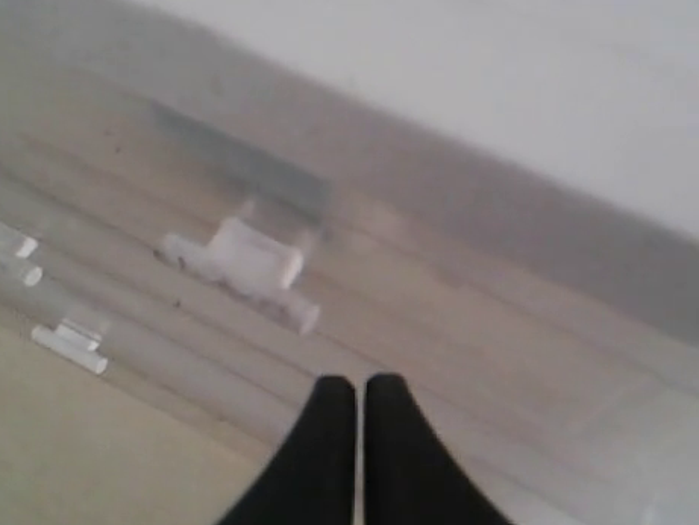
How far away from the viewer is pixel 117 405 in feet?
0.978

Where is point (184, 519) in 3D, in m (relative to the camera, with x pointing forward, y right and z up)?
(0.280, -0.060, -0.093)

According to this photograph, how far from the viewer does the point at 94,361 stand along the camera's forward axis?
306mm

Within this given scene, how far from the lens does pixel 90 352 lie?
308 mm

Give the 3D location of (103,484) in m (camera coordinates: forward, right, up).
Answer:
(0.285, -0.091, -0.082)

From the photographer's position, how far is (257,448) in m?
0.290

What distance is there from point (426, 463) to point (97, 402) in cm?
23.7

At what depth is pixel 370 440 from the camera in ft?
0.318

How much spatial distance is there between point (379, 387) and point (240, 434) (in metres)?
0.192

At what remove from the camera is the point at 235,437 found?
29.2 centimetres

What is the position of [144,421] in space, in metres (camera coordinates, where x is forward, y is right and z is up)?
(0.296, -0.079, -0.061)

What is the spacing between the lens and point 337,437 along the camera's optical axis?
9.5 cm

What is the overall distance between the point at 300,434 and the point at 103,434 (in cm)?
21.9

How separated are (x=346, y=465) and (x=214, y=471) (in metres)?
0.209

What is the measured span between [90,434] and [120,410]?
1.4 cm

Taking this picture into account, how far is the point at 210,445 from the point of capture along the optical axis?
291 millimetres

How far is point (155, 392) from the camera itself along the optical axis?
0.301m
